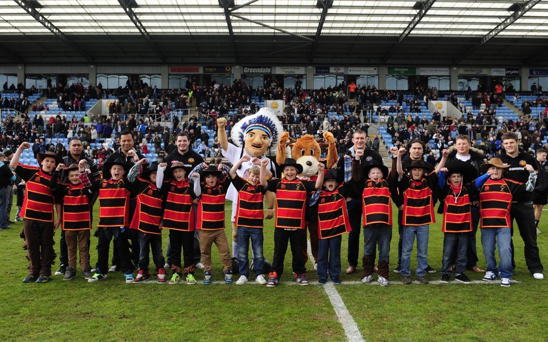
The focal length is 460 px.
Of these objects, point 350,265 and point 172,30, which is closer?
point 350,265

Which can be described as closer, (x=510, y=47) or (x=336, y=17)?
(x=336, y=17)

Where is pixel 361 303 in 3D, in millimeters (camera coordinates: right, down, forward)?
(986, 1492, 5184)

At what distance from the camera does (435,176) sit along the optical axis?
614 cm

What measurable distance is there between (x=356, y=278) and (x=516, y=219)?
232cm

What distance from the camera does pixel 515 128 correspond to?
25875 millimetres

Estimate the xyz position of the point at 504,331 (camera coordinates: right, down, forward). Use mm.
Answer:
(2173, 1515, 4336)

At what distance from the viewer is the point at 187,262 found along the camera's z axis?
20.1ft

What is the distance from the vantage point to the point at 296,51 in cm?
3284

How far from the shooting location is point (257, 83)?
117ft

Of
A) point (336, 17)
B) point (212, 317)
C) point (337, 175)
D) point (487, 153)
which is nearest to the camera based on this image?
point (212, 317)

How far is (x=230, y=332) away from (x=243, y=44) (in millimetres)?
28526

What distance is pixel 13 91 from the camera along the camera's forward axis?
3428cm

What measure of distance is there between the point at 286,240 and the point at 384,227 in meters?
1.28

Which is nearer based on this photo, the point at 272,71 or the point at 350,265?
the point at 350,265

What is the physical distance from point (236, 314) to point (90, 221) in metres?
2.60

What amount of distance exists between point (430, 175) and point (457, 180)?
0.36m

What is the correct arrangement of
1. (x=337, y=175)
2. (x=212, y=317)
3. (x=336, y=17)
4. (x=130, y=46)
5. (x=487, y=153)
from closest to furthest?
(x=212, y=317) < (x=337, y=175) < (x=487, y=153) < (x=336, y=17) < (x=130, y=46)

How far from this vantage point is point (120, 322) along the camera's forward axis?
4598mm

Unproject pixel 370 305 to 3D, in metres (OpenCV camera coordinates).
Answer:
(1.06, 1.49, 5.10)

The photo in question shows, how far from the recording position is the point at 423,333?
432 cm

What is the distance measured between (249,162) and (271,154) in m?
0.84

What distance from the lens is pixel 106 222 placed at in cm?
602
